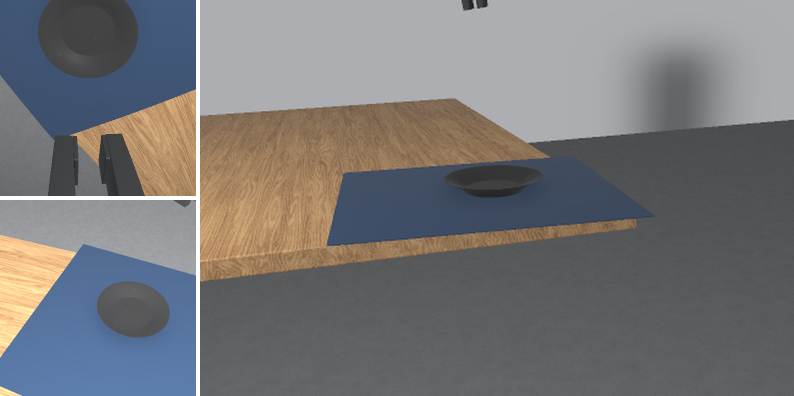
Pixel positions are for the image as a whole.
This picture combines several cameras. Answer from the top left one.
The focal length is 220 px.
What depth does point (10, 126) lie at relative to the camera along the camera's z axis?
5.469ft

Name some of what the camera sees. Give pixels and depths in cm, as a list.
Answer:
- plate (88, 31): 34.8 cm

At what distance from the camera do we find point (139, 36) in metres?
0.359

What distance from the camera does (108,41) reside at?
35.9cm

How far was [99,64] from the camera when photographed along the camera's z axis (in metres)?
0.375

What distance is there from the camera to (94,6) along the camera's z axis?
323mm

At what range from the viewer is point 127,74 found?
0.402 m

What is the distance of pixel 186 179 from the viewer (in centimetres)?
62.5

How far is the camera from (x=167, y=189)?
655 mm
